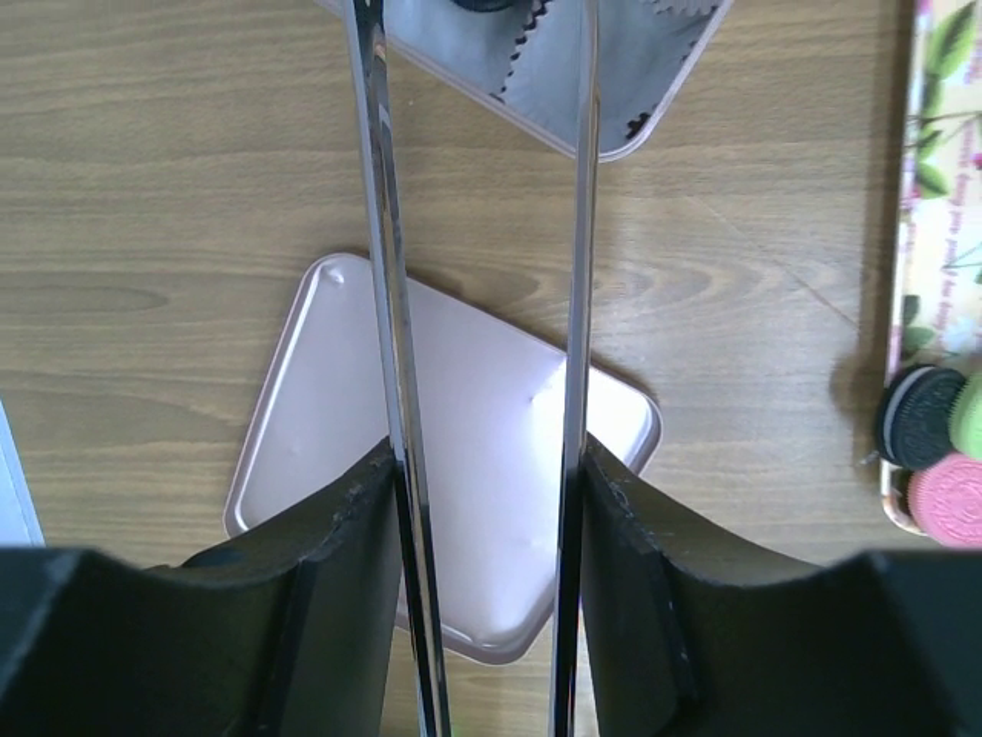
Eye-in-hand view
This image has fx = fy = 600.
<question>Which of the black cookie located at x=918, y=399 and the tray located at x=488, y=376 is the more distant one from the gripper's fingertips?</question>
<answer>The black cookie</answer>
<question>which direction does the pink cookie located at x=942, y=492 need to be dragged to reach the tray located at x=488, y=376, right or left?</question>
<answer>Left</answer>
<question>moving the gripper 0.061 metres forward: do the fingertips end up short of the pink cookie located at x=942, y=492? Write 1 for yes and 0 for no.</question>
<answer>0</answer>
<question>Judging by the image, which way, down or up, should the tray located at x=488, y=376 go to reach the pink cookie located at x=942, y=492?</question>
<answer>Down</answer>
